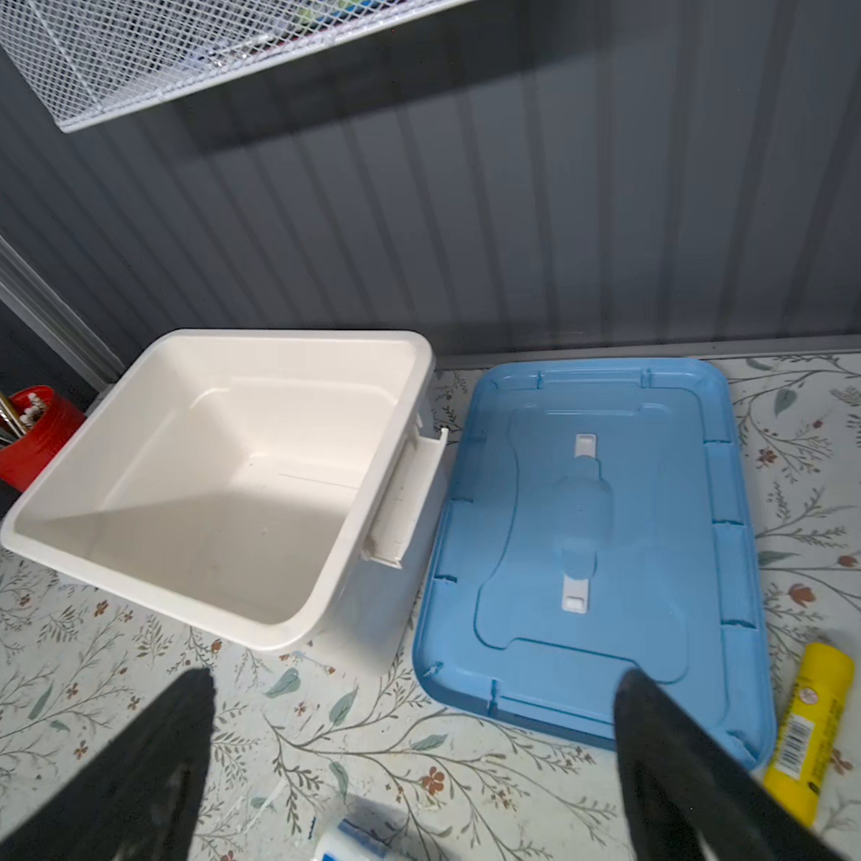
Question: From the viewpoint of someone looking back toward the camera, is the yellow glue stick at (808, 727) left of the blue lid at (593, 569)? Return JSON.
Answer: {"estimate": "yes"}

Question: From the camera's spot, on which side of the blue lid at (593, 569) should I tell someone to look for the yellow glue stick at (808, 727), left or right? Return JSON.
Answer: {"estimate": "right"}

